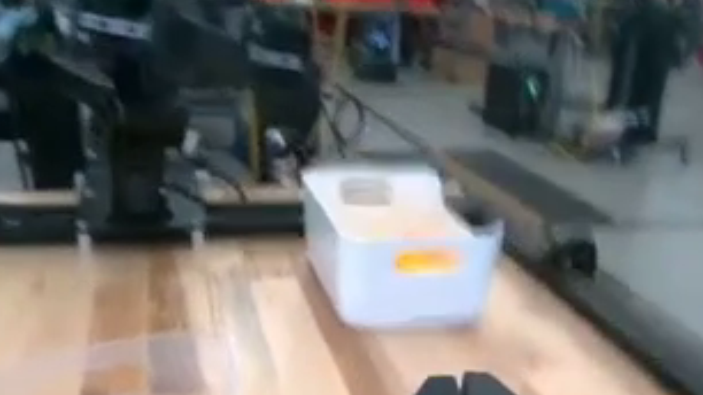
Prompt: What's the distance from my viewpoint to point (394,251)? Report lengths in centimeters. Reply in plain English.
Response: The estimated depth of point (394,251) from the camera is 56.2 cm.

Prompt: Please determine how far apart point (290,56) and point (276,37) are. Report lengths in centimeters. Reply in plain English.
Response: The direct distance between point (290,56) and point (276,37) works out to 1.8 cm.

Prompt: How far is point (276,37) from me, looking through this camera? Report lengths in centimeters. Reply in plain English.
Response: The estimated depth of point (276,37) from the camera is 63.2 cm.

Prompt: Give me the depth of point (591,28). Report lengths in centimeters. Reply in plain English.
Response: The range from the camera to point (591,28) is 504.9 cm.

Prompt: Which one is closer up, point (619,274) or point (70,221)? Reply in plain English.
Response: Depth-wise, of point (619,274) and point (70,221), the nearer is point (70,221).

Prompt: depth from camera for point (240,260)
Report lengths in centimeters. Reply in plain English.
Response: Point (240,260) is at a depth of 72.3 cm.

Prompt: the depth at point (290,56)? Report lengths in centimeters. Reply in plain English.
Response: From the viewpoint of this photo, point (290,56) is 63.2 cm away.

